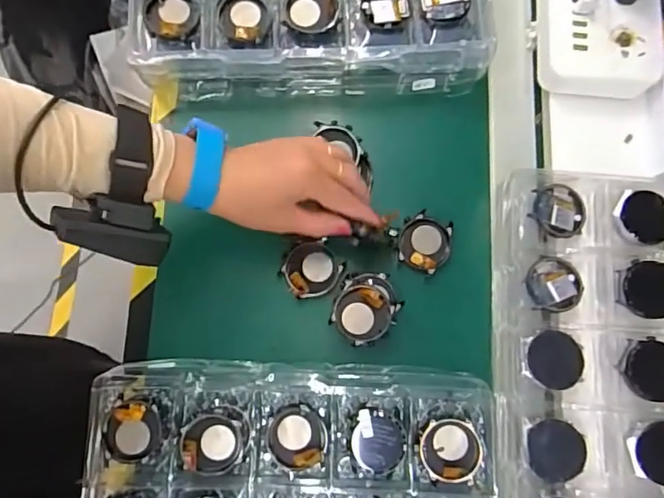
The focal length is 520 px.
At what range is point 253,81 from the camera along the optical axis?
447 mm

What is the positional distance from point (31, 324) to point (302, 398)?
1.960 feet

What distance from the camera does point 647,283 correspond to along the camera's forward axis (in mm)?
406

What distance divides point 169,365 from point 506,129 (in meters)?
0.340

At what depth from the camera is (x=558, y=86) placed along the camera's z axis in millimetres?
447

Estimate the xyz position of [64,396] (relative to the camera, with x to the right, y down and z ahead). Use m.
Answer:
(-0.305, 0.168, 0.599)

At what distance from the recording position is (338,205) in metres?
0.388

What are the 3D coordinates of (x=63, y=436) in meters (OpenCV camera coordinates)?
(-0.303, 0.212, 0.592)

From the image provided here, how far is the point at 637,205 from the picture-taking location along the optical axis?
45.8 centimetres

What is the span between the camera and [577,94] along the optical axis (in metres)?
0.456

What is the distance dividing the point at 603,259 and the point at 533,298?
0.066 m

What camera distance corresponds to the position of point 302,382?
408mm

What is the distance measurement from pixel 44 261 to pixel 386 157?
0.997 m

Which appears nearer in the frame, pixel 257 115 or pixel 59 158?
pixel 59 158

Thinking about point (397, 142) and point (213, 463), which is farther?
point (397, 142)

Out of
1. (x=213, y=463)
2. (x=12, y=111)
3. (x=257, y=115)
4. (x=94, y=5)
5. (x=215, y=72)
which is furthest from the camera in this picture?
(x=94, y=5)

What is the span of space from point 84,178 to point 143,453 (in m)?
0.210

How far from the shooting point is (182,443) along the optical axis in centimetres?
38.8

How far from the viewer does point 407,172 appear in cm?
52.8

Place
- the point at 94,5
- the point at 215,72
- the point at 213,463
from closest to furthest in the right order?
1. the point at 213,463
2. the point at 215,72
3. the point at 94,5

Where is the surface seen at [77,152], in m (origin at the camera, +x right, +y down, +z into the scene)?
(-0.151, -0.057, 0.312)

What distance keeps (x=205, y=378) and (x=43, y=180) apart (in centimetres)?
18.7

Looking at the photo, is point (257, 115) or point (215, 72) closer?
point (215, 72)
